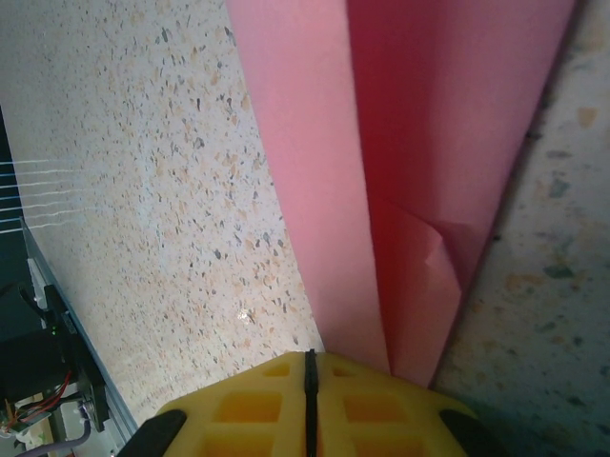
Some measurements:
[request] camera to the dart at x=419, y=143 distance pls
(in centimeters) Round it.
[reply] Around 6 cm.
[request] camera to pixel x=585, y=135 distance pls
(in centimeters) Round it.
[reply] Around 5 cm.
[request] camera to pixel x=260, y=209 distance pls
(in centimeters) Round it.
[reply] Around 10 cm.
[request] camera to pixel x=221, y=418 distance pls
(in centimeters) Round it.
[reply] Around 6 cm.
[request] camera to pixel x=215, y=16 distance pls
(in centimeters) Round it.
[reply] Around 10 cm.
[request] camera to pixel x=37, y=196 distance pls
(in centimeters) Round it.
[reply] Around 41 cm.
